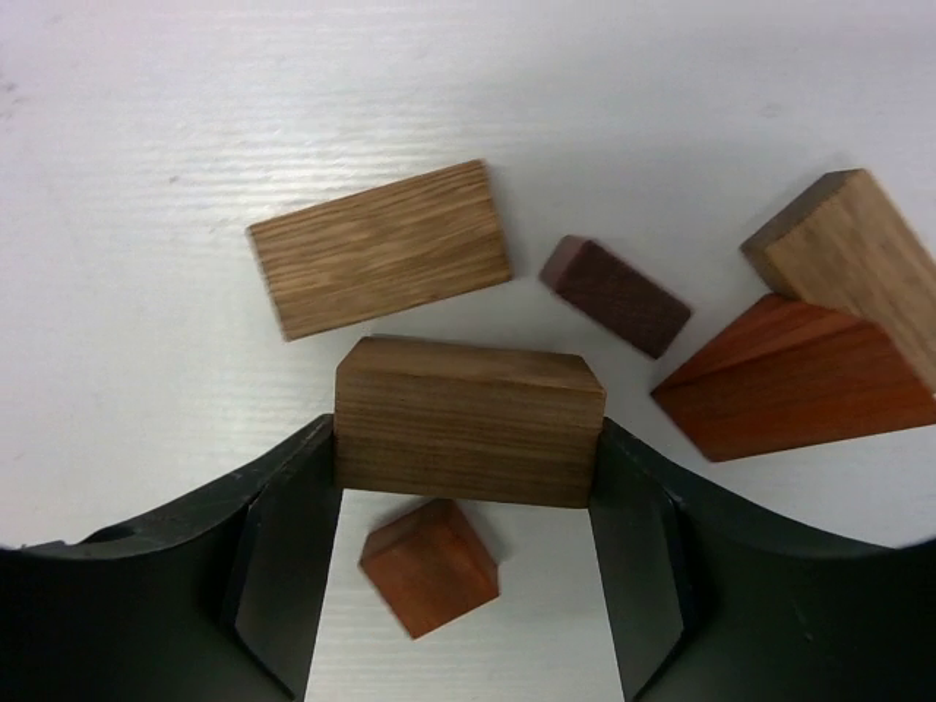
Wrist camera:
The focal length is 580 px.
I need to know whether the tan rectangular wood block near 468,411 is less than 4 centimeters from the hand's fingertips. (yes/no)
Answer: Yes
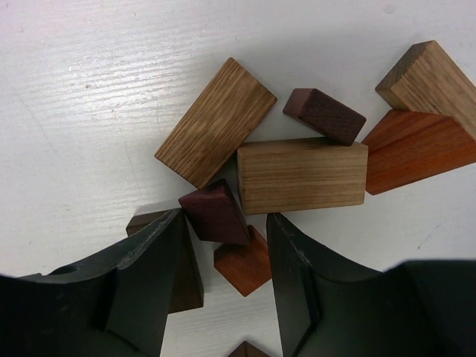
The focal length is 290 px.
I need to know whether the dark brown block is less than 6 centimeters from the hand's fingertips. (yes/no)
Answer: Yes
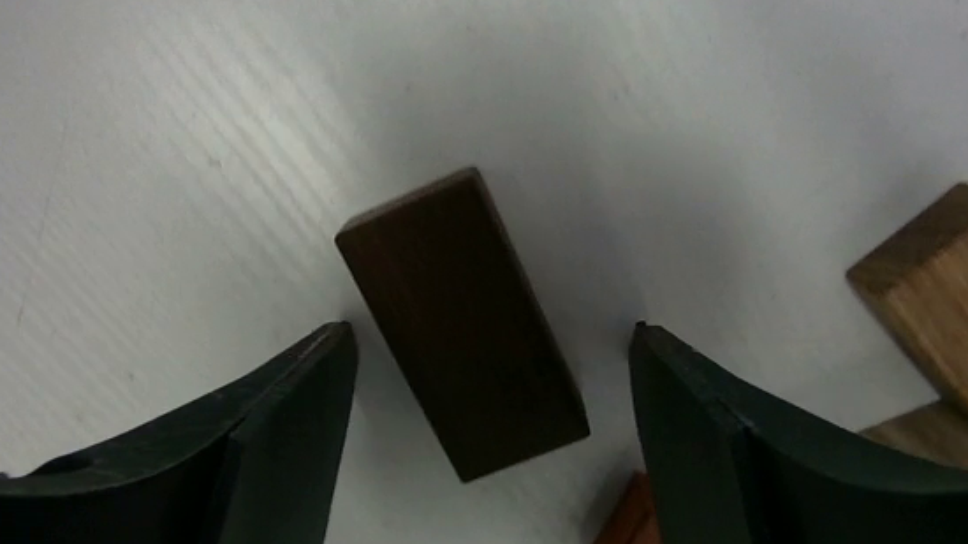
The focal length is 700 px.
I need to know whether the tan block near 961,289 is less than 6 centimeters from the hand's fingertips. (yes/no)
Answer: No
